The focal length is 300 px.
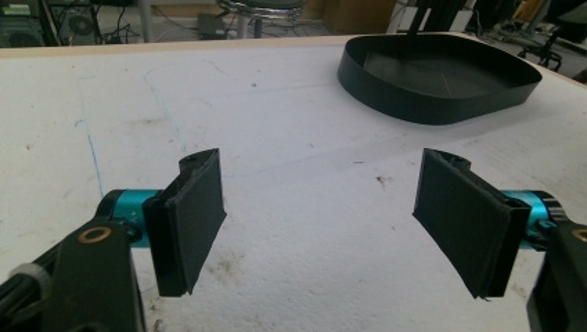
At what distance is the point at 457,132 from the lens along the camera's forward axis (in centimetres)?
29.5

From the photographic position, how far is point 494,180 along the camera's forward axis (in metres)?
0.24

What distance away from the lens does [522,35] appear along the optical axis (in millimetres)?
3363

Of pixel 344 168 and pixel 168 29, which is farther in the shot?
pixel 168 29

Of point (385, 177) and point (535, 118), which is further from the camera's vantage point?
point (535, 118)

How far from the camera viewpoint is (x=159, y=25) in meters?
2.02

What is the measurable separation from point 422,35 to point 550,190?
0.28m

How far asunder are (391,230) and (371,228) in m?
0.01

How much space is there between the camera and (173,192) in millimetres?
72

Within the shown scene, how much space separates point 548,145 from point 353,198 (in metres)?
0.25

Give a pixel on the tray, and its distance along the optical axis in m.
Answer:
(445, 78), 0.401 m

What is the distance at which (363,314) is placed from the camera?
0.14 metres

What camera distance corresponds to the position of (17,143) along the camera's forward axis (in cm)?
18.9

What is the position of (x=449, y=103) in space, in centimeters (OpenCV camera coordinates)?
(14.6, -5.9, 28.2)

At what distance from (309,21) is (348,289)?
2.90 metres

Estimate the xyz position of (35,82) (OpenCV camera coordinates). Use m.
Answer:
(-0.210, -0.068, 0.242)

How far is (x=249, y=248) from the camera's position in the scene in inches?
6.32

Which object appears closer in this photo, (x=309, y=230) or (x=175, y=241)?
(x=175, y=241)
